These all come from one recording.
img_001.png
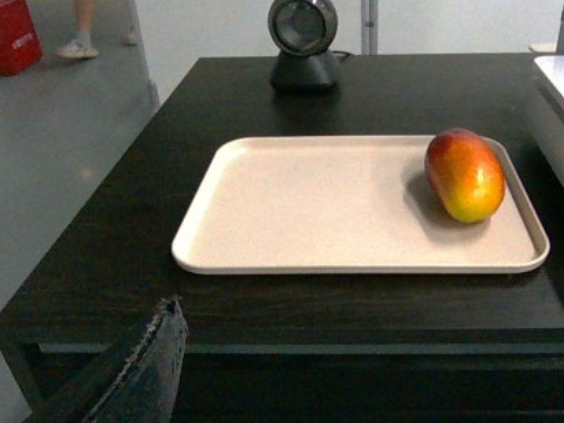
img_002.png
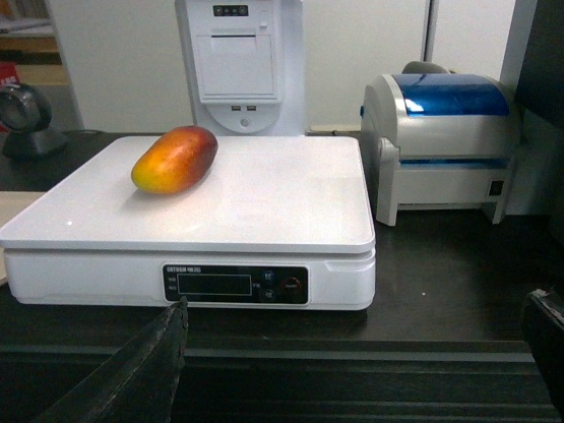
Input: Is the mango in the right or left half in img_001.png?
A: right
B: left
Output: A
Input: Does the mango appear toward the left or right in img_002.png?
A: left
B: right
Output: A
